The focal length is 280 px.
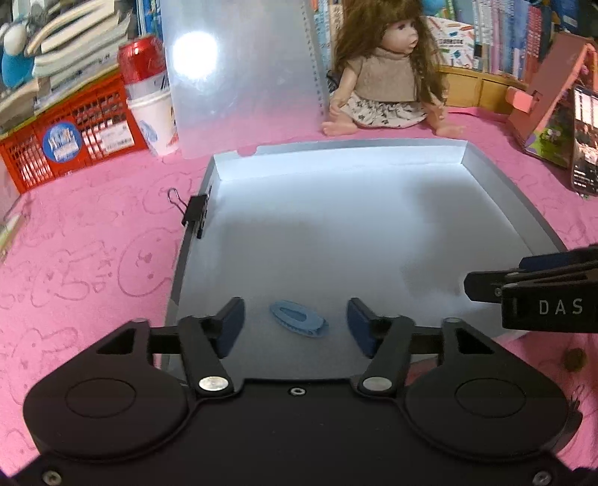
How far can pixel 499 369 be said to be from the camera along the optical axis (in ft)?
0.176

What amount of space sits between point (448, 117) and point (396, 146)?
0.255 meters

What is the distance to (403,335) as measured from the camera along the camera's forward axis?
0.274ft

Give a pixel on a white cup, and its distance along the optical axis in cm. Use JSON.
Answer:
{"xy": [155, 120], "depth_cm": 33.4}

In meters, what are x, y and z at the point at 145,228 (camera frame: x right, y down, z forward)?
(-0.155, -0.007, 0.256)

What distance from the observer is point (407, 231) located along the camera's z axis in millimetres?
226

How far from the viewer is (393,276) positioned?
19.6cm

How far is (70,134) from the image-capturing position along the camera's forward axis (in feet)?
1.165

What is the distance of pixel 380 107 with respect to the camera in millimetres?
387

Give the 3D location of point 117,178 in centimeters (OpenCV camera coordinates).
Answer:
(-26.6, -8.4, 34.5)

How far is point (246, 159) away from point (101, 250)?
7.21 inches

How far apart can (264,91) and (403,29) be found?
0.726 ft

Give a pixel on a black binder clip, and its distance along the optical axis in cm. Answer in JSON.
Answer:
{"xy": [196, 215], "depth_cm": 21.0}

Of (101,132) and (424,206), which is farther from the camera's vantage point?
(101,132)

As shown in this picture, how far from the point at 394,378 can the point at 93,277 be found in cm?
26.5

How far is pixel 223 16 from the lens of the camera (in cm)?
30.3

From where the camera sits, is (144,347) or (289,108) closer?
(144,347)

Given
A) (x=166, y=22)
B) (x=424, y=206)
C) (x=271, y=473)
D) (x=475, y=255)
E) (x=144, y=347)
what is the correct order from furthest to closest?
(x=166, y=22) > (x=424, y=206) > (x=475, y=255) > (x=144, y=347) > (x=271, y=473)

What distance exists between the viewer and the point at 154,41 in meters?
0.266
